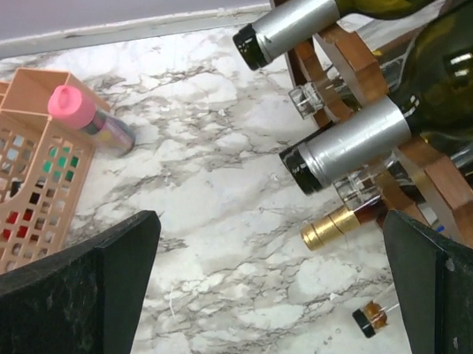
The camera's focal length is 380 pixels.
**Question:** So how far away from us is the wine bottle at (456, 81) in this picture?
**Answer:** About 0.177 m.

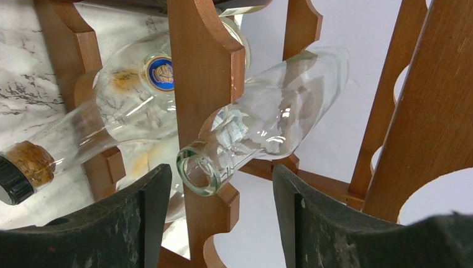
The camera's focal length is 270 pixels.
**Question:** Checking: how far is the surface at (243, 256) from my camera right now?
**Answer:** About 0.521 m.

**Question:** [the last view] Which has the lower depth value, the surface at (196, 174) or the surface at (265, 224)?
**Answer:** The surface at (196, 174).

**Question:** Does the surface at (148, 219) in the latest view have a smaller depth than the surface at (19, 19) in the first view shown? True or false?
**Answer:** True.

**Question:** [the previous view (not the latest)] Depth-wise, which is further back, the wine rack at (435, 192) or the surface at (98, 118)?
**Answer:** The surface at (98, 118).

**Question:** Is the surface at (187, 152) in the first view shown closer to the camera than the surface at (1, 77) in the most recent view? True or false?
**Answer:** False.

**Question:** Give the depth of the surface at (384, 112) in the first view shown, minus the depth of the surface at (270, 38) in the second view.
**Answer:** -0.268 m.

